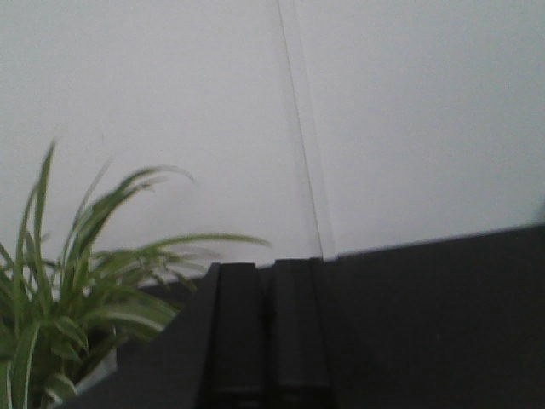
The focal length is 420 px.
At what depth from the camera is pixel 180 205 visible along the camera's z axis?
80.8 centimetres

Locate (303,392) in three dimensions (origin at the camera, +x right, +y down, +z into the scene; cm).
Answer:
(0.7, 3.6, 7.3)

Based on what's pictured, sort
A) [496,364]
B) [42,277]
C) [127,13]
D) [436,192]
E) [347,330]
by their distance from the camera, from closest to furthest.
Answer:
1. [347,330]
2. [42,277]
3. [496,364]
4. [127,13]
5. [436,192]

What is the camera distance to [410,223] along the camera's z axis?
2.692ft

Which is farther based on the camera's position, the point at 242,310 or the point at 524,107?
the point at 524,107

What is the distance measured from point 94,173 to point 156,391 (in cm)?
78.4

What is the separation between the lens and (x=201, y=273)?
84.9 centimetres

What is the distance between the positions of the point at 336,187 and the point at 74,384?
1.750ft

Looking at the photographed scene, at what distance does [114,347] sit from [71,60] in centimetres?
50.6

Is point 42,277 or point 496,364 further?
point 496,364

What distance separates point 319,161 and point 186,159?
9.79 inches

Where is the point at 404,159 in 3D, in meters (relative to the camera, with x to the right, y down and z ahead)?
(0.261, -0.047, 0.782)

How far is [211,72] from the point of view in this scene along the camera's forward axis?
2.422 feet

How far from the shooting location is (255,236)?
2.719ft

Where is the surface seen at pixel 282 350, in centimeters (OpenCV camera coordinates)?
(0.4, 3.3, 8.3)

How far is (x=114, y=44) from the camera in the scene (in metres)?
0.726

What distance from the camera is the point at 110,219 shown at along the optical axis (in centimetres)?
81.3

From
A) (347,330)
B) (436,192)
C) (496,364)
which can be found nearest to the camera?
(347,330)

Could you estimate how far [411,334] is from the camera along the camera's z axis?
0.596 meters

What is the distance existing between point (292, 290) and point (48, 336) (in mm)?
392

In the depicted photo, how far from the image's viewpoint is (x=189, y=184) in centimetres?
79.6

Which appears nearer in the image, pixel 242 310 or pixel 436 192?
pixel 242 310

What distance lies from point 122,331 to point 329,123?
488mm
